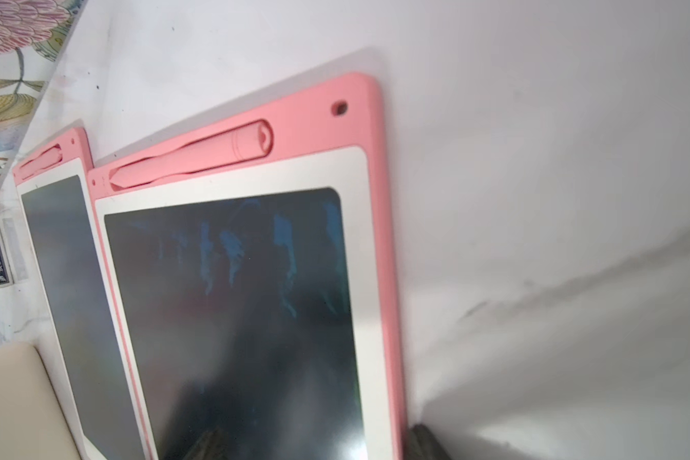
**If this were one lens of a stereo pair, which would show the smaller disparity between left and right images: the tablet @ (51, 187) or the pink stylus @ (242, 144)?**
the tablet

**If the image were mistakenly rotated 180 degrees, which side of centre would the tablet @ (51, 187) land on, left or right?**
right

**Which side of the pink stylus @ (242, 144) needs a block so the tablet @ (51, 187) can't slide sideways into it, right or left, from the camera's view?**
left

